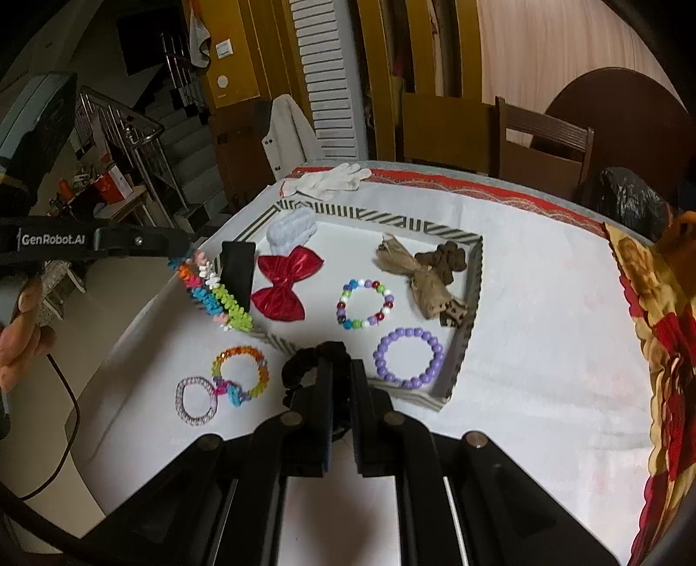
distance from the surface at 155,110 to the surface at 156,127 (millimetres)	1794
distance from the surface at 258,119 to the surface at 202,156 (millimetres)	1846
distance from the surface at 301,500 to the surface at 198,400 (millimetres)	151
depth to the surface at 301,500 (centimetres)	17.5
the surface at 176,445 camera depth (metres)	0.212
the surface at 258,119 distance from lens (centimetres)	85.1
